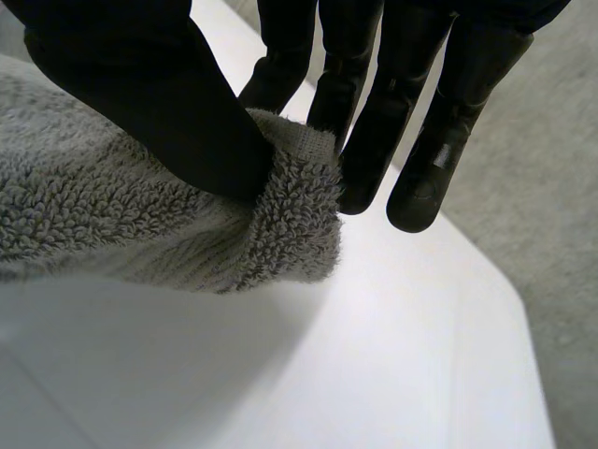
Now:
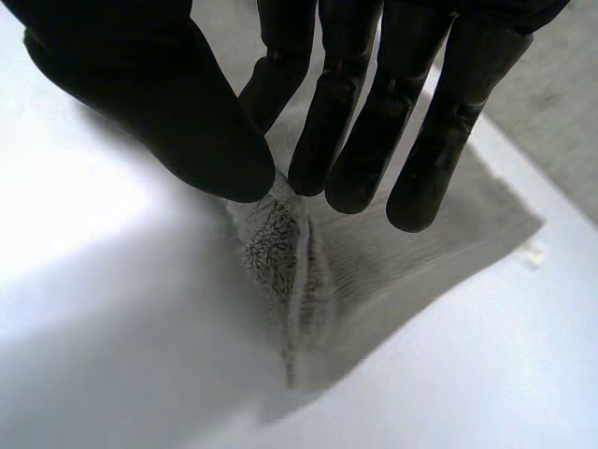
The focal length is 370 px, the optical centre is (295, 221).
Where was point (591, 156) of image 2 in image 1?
hidden
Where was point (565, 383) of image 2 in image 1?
[347, 321]
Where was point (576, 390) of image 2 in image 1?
[358, 325]
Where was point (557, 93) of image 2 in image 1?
hidden
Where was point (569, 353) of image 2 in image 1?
[355, 291]
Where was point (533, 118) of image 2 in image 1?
hidden
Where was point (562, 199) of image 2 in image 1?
hidden
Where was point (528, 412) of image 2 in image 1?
[301, 358]
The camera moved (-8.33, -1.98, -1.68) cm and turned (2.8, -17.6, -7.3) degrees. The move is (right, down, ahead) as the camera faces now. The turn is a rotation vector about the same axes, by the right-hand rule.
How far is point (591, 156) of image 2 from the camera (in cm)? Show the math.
In image 1: hidden, so can't triangulate
Estimated depth ~ 51.8 cm
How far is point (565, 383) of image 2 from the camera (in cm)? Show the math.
In image 1: (347, 321)
Lens distortion: small
Corrected for the turn = (347, 321) rotated by (-2.8, 17.6, 7.3) degrees = (457, 365)
Shift in x = 457 - 565 = -108 px
Pixels from centre = 457 - 295 = 162 px
Depth = (focal length * move right - pixels from centre * move ahead) / shift = (370 * (-8.33) - 162 * (-1.68)) / (-108) = (-3082.1 - (-272.16)) / (-108) = -2809.94 / (-108) = 26.0 cm
